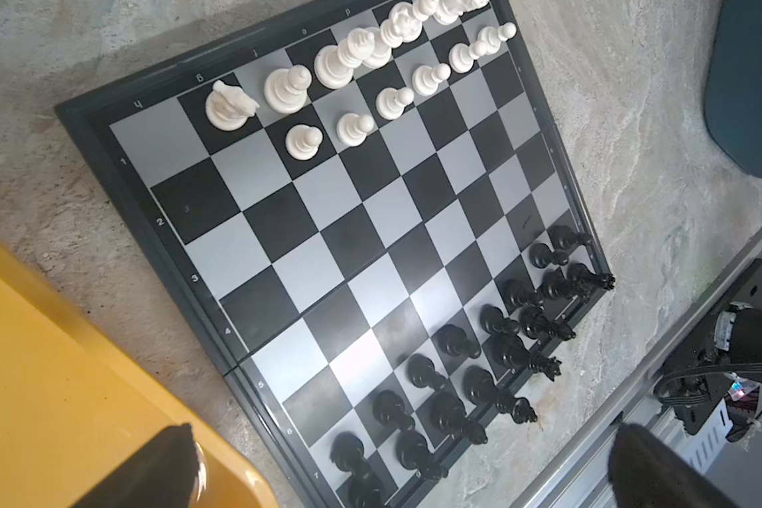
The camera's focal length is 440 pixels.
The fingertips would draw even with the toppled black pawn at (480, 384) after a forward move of 12.6 centimeters.
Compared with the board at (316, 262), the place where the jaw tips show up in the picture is lower.
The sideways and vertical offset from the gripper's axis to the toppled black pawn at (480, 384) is 4.8 centimeters to the right and 12.5 centimeters down.
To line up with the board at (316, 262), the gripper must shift left.
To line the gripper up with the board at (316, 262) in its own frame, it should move 4.1 centimeters to the left and 4.2 centimeters down.
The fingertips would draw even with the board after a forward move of 12.5 centimeters.
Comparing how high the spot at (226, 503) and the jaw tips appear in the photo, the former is lower.
